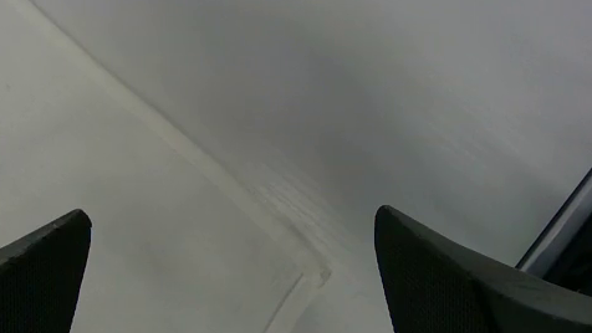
Compared with the jaws, the rail at pixel (573, 224) is off to the right.
The gripper's remaining advance to be level with the rail at pixel (573, 224) is 4.2 centimetres.
